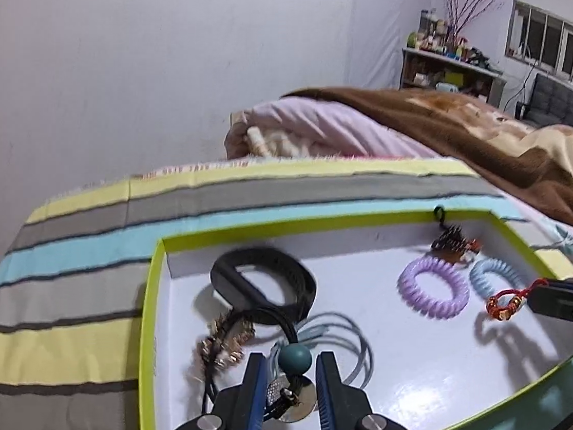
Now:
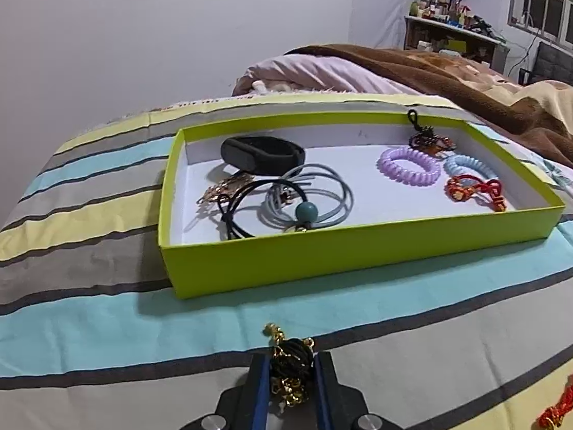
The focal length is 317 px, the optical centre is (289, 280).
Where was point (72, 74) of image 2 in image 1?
[60, 104]
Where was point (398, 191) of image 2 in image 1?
[423, 331]
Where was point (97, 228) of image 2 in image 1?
[69, 370]
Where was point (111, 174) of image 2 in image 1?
[83, 279]
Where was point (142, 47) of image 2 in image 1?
[134, 77]
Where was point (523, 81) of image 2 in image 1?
[519, 115]
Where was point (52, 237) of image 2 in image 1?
[20, 369]
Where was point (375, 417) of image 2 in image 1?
on the gripper
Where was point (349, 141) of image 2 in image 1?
[365, 247]
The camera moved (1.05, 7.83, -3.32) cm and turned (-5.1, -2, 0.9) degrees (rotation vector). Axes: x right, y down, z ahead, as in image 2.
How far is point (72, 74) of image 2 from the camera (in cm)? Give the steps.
In image 1: (60, 104)
Lens distortion: too large to triangulate
Depth by eye ~ 71.7 cm
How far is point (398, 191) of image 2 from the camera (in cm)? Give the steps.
In image 1: (423, 331)
Lens distortion: too large to triangulate
Depth by eye ~ 21.4 cm
